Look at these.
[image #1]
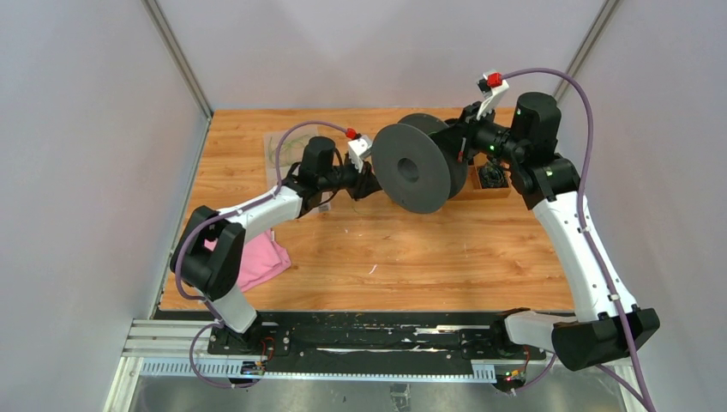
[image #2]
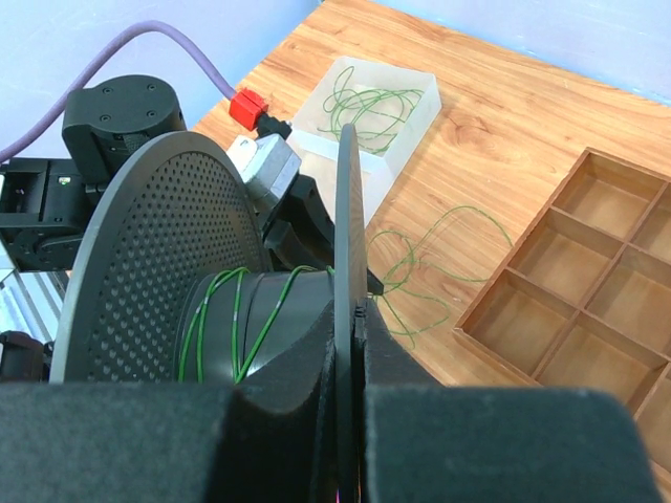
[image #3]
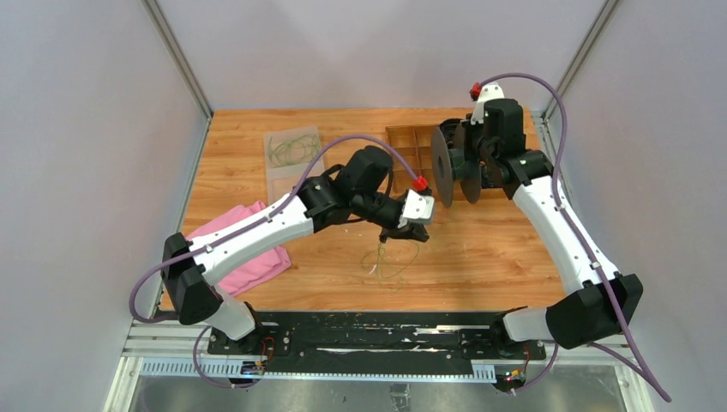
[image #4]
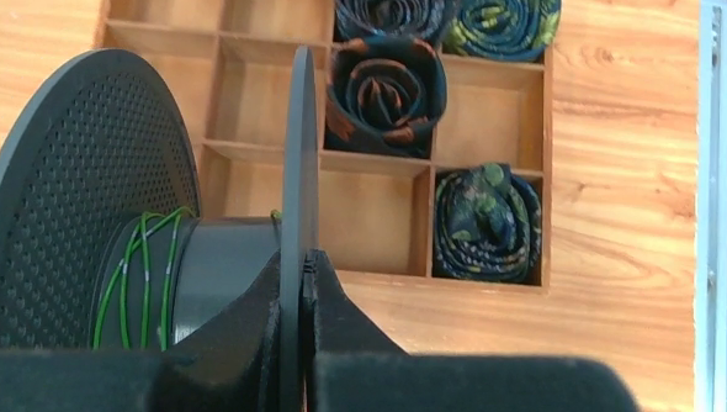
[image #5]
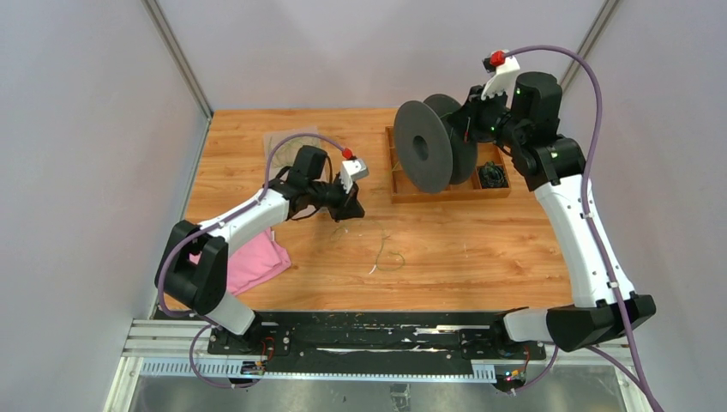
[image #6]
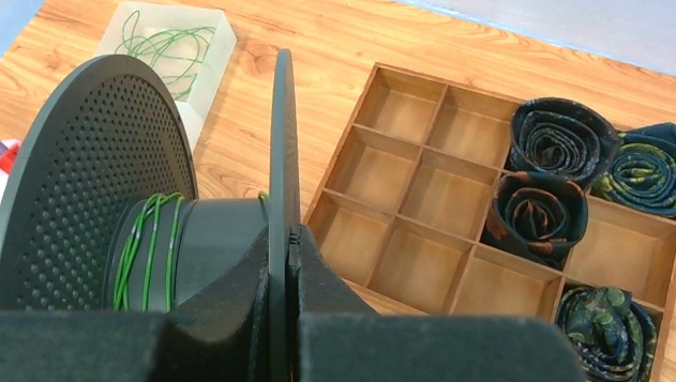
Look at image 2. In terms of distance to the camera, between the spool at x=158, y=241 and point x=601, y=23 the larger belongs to point x=601, y=23.
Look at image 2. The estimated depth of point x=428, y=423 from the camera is 3 cm.
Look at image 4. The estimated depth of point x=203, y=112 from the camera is 42 cm.
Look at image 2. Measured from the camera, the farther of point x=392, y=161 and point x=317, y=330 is point x=392, y=161.
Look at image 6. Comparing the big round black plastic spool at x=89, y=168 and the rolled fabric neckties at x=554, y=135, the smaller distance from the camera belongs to the big round black plastic spool.
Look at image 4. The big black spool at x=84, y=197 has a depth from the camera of 14 cm.
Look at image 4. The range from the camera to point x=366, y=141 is 37 cm.
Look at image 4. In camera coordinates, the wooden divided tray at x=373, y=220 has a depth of 42 cm.
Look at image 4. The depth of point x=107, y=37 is 38 cm.
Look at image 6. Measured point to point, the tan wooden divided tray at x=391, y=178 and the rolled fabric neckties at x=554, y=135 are 18 cm apart.
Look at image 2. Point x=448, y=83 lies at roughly 66 cm from the camera.
